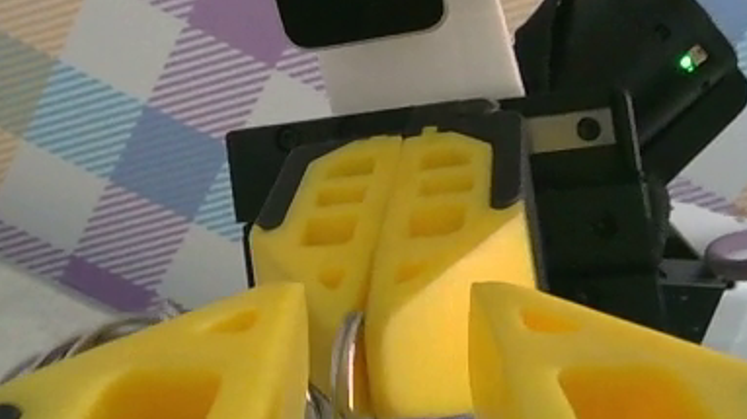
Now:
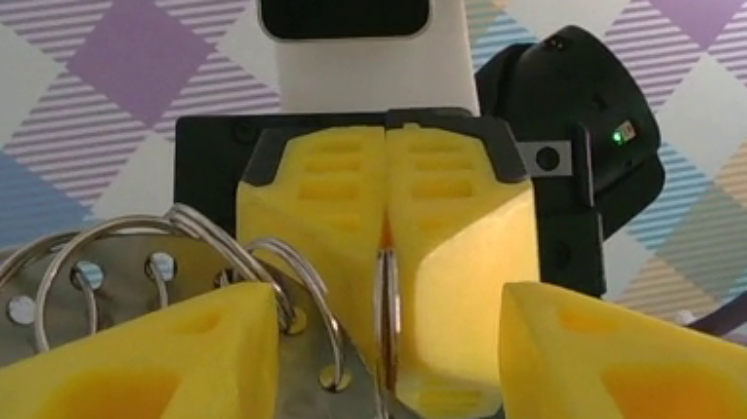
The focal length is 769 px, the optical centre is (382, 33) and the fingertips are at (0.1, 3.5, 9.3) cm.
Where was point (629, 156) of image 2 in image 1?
[703, 78]
